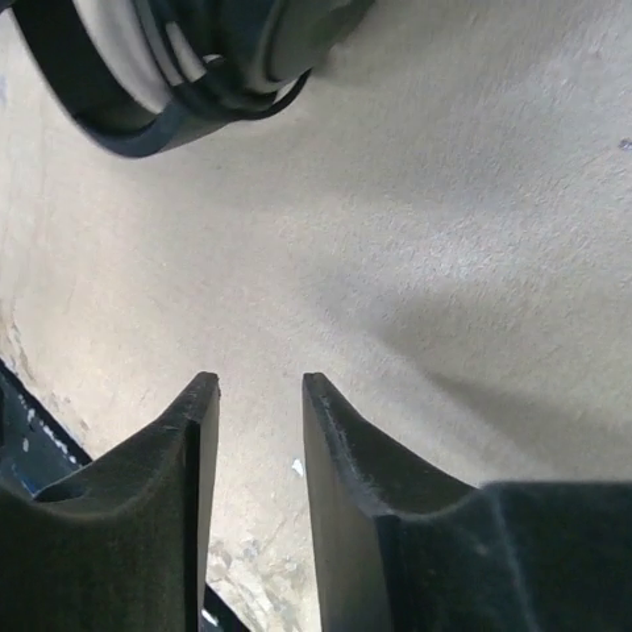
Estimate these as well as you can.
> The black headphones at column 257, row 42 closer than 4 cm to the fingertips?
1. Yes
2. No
2
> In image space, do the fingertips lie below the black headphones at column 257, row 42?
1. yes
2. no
1
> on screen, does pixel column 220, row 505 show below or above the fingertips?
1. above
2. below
2
